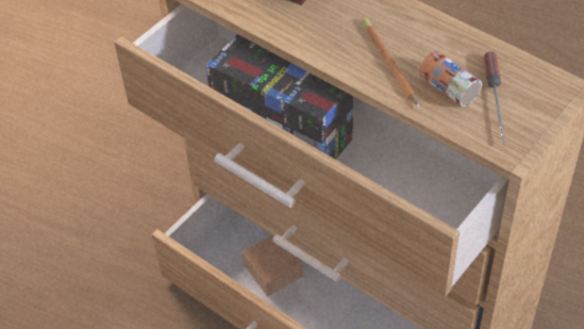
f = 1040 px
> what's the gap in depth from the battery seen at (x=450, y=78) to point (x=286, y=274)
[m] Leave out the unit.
0.43
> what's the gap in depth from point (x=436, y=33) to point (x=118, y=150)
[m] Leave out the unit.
0.57
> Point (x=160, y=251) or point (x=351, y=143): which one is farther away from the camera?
point (x=160, y=251)
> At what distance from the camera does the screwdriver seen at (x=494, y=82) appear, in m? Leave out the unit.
1.11
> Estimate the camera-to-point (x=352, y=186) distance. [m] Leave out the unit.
1.07
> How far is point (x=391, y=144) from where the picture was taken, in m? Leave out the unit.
1.23
